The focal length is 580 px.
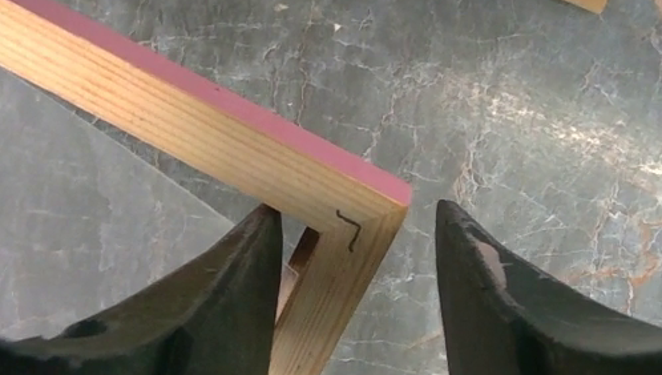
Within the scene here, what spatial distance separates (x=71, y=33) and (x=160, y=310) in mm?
76

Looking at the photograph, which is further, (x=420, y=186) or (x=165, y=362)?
(x=420, y=186)

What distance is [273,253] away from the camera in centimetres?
13.3

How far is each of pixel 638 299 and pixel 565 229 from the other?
41 mm

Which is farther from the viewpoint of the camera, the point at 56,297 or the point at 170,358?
the point at 56,297

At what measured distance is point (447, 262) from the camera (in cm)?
12.6

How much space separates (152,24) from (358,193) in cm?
15.3

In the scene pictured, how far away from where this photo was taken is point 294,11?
9.12 inches

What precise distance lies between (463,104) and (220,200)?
0.107m

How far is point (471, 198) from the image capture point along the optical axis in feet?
0.756

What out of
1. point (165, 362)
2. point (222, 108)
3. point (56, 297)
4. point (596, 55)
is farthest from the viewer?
point (56, 297)

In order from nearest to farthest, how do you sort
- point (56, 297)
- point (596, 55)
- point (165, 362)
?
point (165, 362)
point (596, 55)
point (56, 297)

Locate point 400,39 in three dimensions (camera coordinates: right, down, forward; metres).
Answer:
(0.028, -0.060, 0.228)

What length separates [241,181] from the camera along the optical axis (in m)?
0.130

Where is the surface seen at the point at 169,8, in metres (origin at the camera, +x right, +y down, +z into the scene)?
(-0.066, -0.074, 0.236)

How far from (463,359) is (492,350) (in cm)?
2.6

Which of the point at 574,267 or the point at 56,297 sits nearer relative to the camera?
the point at 574,267

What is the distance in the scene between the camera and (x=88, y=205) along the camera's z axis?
0.805ft

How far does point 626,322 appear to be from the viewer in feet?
0.252

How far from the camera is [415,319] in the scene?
23.6cm

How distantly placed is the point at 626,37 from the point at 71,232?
24.1 cm

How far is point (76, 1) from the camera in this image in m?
0.240

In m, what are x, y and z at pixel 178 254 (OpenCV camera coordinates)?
(-0.062, 0.027, 0.243)
